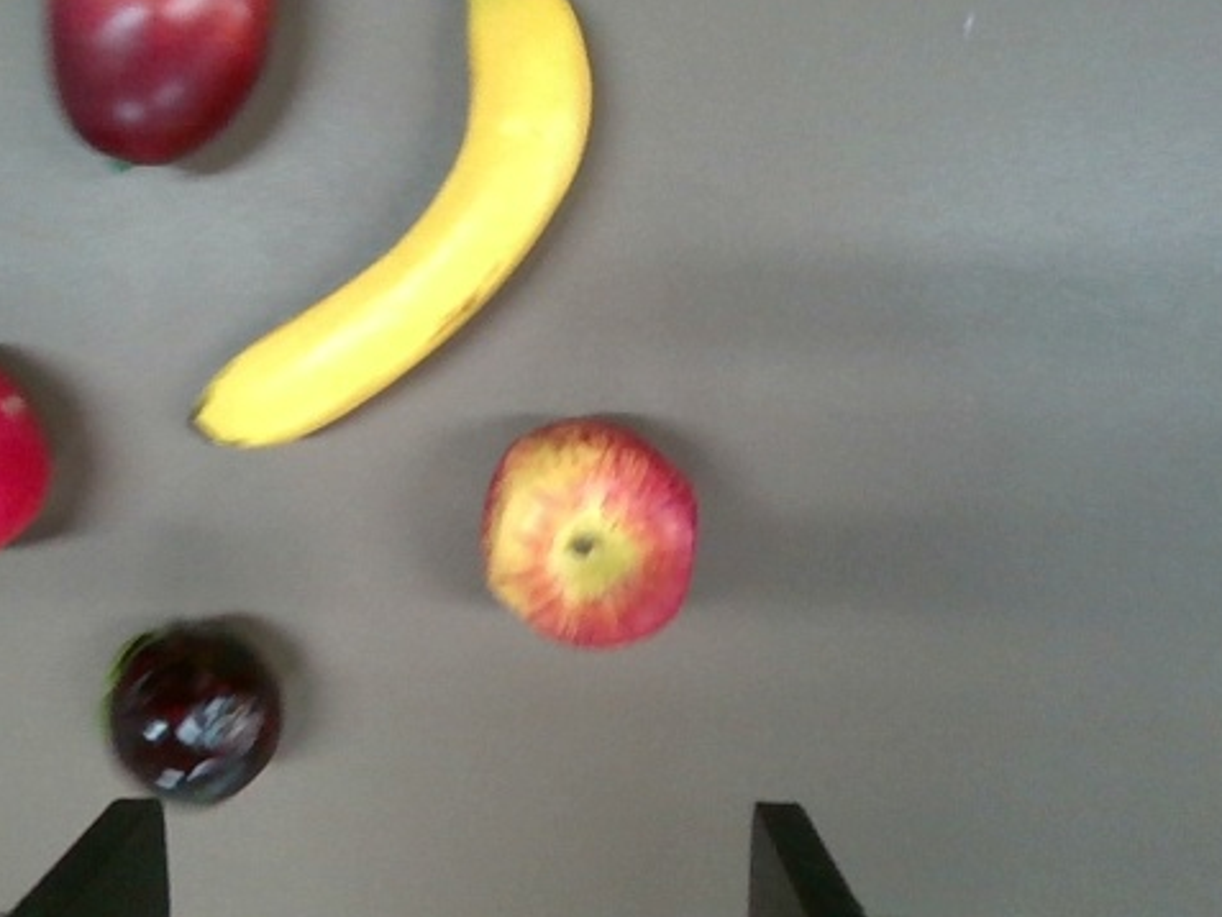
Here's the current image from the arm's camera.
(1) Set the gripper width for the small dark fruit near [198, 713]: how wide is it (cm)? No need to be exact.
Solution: 6
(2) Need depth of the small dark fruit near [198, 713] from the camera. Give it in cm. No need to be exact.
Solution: 33
